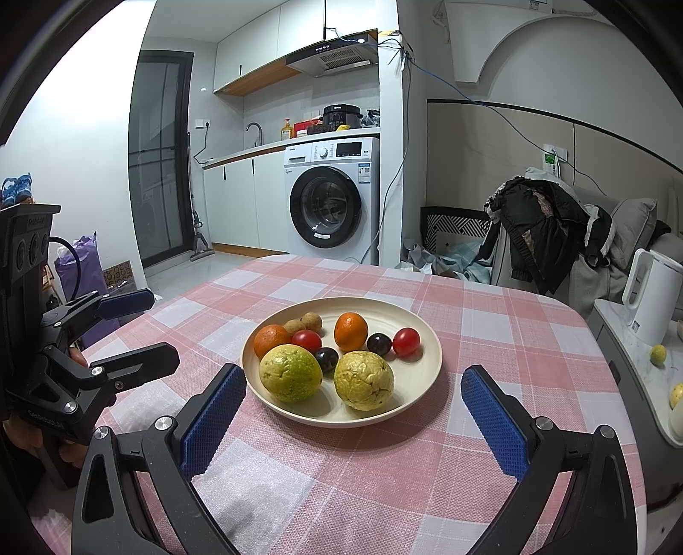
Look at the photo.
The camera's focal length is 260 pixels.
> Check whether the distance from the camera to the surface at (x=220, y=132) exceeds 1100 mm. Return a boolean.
true
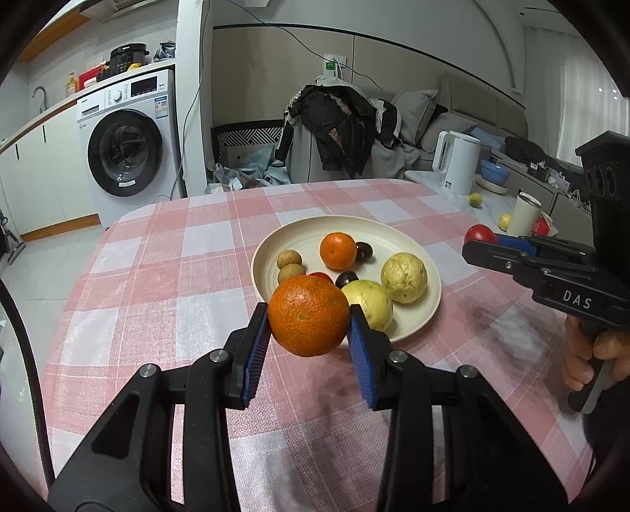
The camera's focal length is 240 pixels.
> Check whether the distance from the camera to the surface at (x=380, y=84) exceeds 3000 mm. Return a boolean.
false
